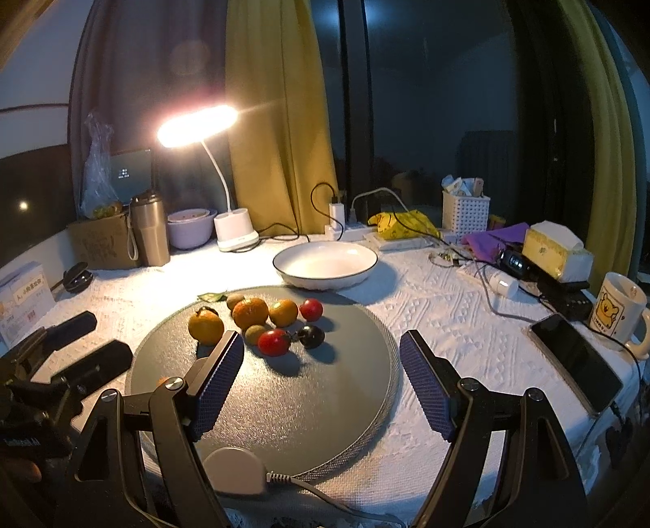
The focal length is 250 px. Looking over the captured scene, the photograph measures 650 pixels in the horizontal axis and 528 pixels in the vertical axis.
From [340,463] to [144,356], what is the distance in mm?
253

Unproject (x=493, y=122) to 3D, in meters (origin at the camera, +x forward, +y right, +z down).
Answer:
(0.604, 0.593, -0.493)

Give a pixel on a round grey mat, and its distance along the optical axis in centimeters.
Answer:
(293, 398), 20.2 centimeters

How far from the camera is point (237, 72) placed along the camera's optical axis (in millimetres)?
423

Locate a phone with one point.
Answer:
(577,362)

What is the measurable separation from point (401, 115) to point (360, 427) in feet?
2.32

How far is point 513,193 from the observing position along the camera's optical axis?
734 mm

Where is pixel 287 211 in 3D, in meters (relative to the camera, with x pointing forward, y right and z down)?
(0.626, -0.087, -0.138)

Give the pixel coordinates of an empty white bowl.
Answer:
[325, 264]

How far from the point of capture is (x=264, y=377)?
0.23 metres

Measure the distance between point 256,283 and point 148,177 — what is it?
475 millimetres

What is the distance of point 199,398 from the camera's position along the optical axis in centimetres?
6.6

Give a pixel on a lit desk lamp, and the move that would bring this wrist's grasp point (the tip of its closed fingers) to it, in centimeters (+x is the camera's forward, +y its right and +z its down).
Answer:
[236,232], offset (45.9, -21.1, -12.0)

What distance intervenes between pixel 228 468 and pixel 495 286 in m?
0.40

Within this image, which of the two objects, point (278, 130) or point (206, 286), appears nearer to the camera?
point (206, 286)

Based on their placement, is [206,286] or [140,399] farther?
[206,286]

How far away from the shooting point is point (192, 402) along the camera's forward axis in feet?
0.21

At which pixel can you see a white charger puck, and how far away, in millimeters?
[234,471], 125 millimeters

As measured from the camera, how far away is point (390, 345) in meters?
0.26

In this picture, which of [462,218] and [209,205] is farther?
[209,205]

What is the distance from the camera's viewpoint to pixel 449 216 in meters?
0.53

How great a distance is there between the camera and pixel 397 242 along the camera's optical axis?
50.7cm
